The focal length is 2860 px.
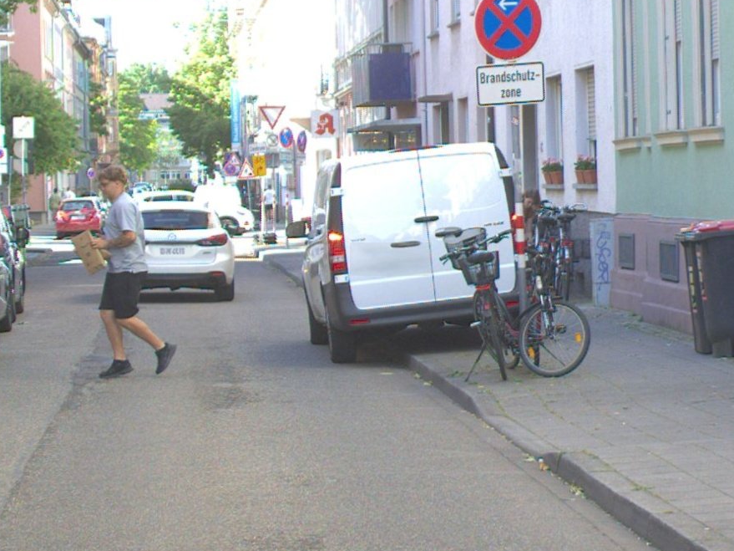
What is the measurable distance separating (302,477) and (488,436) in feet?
8.94

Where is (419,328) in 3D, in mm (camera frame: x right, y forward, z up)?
(487, 26647, -486)

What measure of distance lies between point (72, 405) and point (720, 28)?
759 centimetres

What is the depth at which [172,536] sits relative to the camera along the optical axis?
13.0m

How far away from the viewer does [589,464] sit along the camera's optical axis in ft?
51.0

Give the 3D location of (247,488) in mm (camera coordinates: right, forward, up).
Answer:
(-628, 15128, -1114)

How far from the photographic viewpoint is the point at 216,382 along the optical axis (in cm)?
2316

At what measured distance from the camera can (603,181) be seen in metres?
35.2

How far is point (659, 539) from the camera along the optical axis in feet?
42.4

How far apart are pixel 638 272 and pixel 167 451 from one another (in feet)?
50.1

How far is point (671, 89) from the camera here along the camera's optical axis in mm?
29901

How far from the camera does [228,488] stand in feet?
49.6

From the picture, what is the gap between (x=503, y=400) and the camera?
2032 cm

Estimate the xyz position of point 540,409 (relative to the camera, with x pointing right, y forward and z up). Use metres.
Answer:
(1.20, 19.87, -0.92)

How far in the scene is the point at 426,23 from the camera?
6292cm

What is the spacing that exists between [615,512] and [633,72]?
62.6 feet
